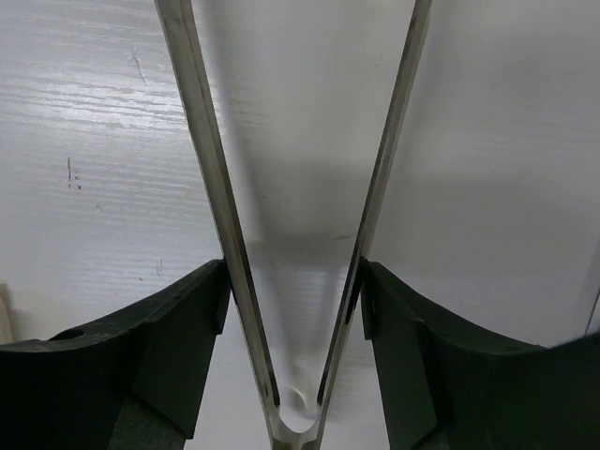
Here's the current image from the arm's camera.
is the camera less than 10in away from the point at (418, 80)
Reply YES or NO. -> YES
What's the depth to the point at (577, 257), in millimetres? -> about 163mm
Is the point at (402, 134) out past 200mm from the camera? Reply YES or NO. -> NO
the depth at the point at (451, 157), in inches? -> about 5.9in
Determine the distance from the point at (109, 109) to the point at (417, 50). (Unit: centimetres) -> about 12.4cm
